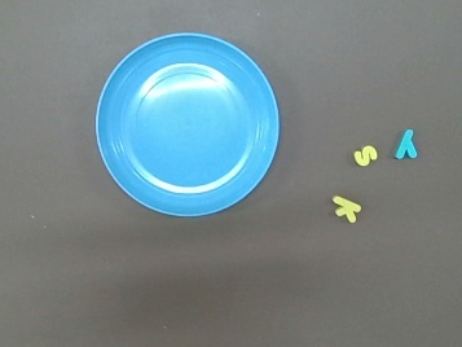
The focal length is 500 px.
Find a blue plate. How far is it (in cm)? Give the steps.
Pixel: (188, 115)
Edges: (96, 124), (278, 124)
Size in the image = 278 - 96 = 182 px
Real size ≈ 19.7 cm
Depth = focal length * real size / size in the image = 500 * 19.7 / 182 = 54.1 cm
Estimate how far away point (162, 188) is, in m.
0.564
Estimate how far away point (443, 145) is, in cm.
56.4
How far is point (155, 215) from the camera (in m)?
0.578
